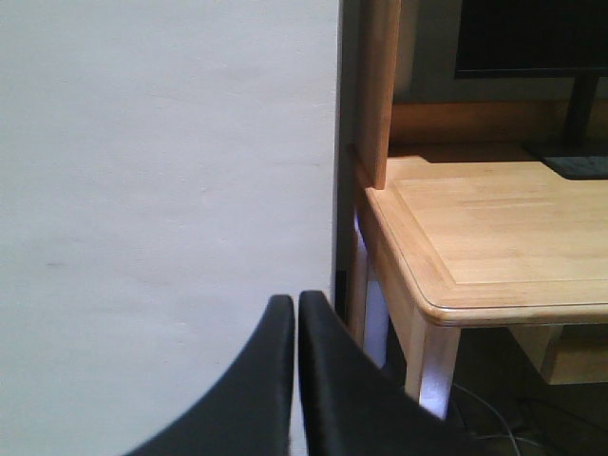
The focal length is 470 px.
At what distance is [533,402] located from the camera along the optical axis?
4.286 ft

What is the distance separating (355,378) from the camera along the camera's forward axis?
7.9 cm

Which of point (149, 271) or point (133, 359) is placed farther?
point (133, 359)

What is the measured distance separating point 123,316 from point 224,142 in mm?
363

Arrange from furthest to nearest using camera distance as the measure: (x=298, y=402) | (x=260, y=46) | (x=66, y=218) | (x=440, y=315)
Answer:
(x=66, y=218) → (x=260, y=46) → (x=440, y=315) → (x=298, y=402)

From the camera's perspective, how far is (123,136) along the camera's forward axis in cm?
68.7

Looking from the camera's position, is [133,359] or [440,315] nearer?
[440,315]

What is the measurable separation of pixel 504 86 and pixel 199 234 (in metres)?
0.662

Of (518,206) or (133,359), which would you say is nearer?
(518,206)

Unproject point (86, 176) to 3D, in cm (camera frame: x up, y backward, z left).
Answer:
(4.8, -71.0, 30.9)

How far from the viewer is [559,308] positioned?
1.530ft

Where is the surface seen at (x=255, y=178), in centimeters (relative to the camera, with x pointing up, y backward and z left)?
(4.6, -72.3, 5.9)

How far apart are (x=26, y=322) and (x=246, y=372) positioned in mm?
872

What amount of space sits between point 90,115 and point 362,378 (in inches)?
26.84

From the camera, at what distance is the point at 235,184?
2.383 ft

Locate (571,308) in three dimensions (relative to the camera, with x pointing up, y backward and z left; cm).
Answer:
(-9.8, -46.7, -27.2)

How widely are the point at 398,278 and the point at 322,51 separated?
1.051 feet

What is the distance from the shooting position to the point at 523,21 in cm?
70.1

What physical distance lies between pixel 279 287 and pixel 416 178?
29.4cm

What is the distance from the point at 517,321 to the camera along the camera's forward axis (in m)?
0.465

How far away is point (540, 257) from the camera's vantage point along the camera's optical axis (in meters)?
0.543

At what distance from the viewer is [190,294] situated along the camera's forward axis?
80.7 centimetres

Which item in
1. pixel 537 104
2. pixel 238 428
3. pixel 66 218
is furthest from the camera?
pixel 537 104
